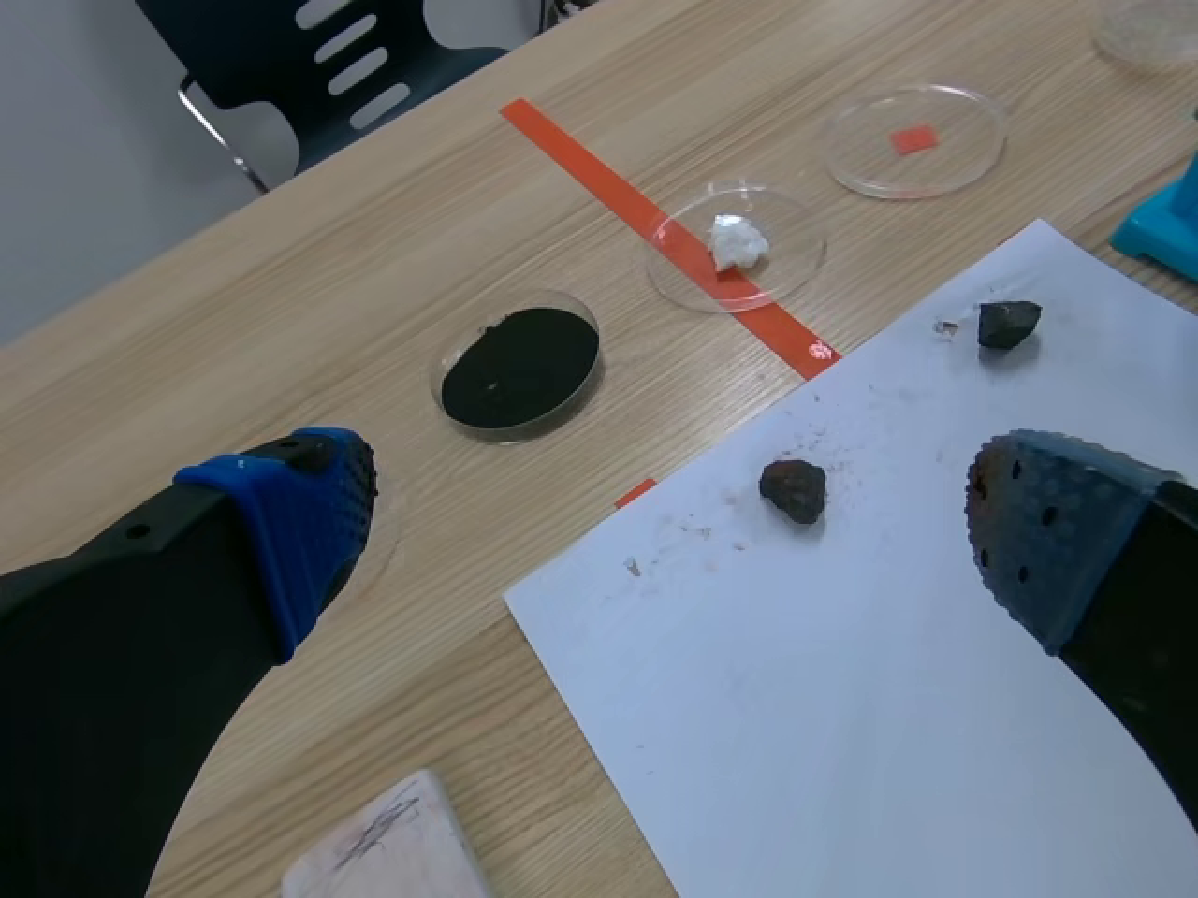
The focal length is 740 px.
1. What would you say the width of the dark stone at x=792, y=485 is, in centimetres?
2.4
